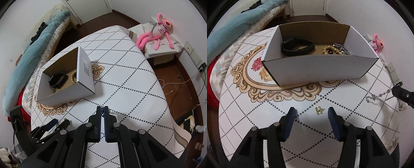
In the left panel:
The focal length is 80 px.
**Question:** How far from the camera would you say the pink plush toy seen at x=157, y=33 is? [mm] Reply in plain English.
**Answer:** The depth of the pink plush toy seen at x=157, y=33 is 450 mm.

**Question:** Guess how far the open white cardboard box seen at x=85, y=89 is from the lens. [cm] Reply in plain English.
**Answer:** The distance from the camera to the open white cardboard box seen at x=85, y=89 is 17.2 cm.

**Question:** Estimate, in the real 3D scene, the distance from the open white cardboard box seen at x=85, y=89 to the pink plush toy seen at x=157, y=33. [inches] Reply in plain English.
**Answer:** The vector from the open white cardboard box seen at x=85, y=89 to the pink plush toy seen at x=157, y=33 has a length of 26.9 in.

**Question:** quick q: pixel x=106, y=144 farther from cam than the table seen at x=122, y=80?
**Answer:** no

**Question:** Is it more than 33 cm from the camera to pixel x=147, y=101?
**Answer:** no

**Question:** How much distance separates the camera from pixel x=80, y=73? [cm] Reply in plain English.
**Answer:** In camera coordinates, pixel x=80, y=73 has a depth of 15.6 cm.

